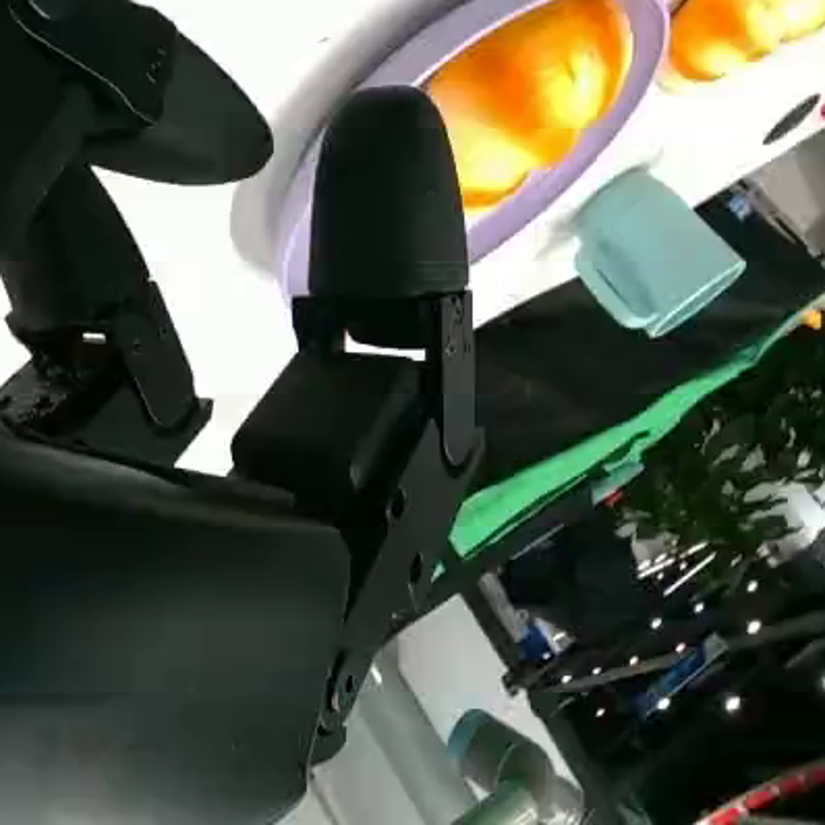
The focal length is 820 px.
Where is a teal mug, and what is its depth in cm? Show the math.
Pixel: (651, 260)
Opposite edges: (599, 302), (691, 210)
Span in the image = √((691 − 599)² + (302 − 210)²) = 130 px
Real span ≈ 8.7 cm
Depth = focal length × real span ÷ span in the image = 820 × 8.7 ÷ 130 = 54.9 cm
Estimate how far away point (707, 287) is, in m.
0.513
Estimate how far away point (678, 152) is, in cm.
57.5
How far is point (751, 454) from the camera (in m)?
3.758
